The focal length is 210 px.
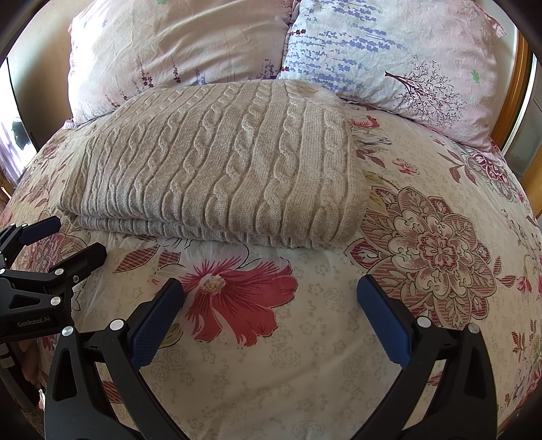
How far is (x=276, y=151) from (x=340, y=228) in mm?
55

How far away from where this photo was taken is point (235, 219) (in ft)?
0.332

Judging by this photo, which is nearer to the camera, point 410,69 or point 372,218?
point 372,218

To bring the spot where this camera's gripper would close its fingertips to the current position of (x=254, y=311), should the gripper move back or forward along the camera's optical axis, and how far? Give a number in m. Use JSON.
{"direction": "back", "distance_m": 0.028}

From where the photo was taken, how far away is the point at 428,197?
0.499 feet

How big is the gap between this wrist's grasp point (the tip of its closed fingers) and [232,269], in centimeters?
2.7

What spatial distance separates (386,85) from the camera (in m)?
0.211

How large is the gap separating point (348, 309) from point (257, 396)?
0.214 feet

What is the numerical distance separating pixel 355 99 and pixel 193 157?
261 millimetres

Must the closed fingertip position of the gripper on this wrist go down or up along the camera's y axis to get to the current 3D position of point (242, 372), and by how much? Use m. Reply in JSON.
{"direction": "down", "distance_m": 0.037}

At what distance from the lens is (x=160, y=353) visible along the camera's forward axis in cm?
8.3

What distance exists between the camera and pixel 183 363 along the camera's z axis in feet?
0.266

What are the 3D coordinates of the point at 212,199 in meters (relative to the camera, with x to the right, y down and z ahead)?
(-0.030, -0.010, 0.102)

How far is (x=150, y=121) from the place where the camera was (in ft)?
0.427

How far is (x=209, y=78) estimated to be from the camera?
0.875 feet

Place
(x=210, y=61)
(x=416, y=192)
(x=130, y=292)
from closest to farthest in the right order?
(x=130, y=292), (x=416, y=192), (x=210, y=61)

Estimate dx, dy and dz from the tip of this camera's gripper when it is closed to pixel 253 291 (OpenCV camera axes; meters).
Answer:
(-0.011, 0.002, -0.021)

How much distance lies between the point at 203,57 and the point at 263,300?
0.334 m

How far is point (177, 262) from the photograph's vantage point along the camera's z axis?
0.120 meters

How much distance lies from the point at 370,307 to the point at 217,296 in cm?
8.0

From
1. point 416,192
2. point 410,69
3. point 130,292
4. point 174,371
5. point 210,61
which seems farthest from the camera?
point 210,61

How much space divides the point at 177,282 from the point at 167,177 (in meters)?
0.059

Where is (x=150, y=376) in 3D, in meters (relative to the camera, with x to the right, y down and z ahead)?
(-0.064, 0.084, 0.073)

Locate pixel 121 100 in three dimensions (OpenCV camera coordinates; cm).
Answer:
(-28.6, -22.9, 27.3)

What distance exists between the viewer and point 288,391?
0.241 ft

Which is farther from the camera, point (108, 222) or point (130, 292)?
point (108, 222)

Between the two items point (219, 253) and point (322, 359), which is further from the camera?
point (219, 253)
